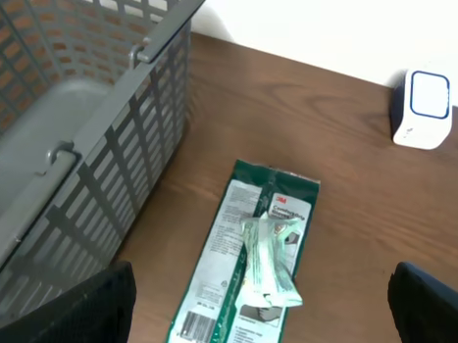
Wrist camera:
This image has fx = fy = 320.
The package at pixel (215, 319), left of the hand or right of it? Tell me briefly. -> I'm going with left.
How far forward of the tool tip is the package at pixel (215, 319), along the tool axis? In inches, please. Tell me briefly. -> I'd say 7.9 inches.
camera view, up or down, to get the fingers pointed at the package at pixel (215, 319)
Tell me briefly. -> That's a move down.
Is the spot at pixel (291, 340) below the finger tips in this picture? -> Yes.
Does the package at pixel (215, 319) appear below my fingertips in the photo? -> Yes.
